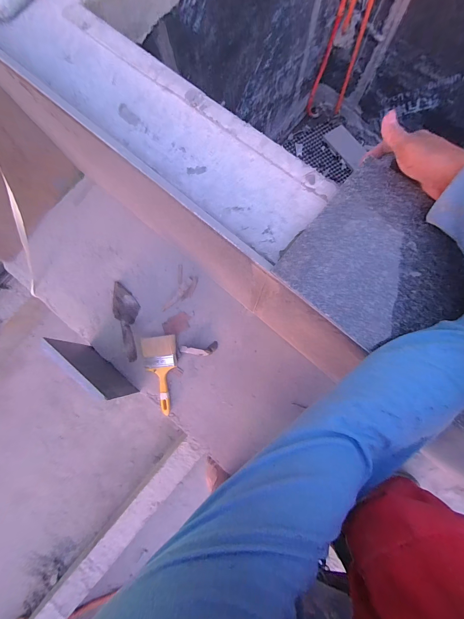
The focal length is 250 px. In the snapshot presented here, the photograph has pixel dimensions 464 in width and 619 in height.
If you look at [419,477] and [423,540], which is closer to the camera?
[423,540]

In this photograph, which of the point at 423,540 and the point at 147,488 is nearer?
the point at 423,540

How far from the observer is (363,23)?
114.8 centimetres

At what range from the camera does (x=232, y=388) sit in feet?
2.394

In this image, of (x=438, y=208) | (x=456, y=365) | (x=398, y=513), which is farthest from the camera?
(x=438, y=208)

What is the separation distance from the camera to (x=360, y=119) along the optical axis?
1.501m

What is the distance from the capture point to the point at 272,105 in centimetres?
128.3

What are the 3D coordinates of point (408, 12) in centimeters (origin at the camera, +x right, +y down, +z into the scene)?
(75.5, -126.9, 104.8)

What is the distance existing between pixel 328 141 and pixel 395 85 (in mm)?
381

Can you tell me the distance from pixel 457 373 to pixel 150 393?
2.379ft

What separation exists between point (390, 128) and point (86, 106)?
1.590 feet

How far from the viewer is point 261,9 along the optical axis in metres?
0.828

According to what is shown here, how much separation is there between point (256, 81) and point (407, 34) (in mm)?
734

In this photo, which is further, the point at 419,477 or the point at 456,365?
the point at 419,477

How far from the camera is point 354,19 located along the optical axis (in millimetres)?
1149

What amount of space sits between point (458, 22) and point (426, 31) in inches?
4.58

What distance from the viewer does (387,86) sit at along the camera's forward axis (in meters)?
1.301

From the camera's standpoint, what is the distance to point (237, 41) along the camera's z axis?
833 millimetres

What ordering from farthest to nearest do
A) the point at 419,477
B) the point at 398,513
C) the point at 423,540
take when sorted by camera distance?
1. the point at 419,477
2. the point at 398,513
3. the point at 423,540

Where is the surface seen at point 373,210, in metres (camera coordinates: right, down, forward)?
(0.191, -0.133, 0.330)

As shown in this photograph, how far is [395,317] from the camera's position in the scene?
310mm

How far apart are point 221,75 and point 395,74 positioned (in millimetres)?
1009

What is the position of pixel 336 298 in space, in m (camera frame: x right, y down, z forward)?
(0.134, -0.015, 0.315)
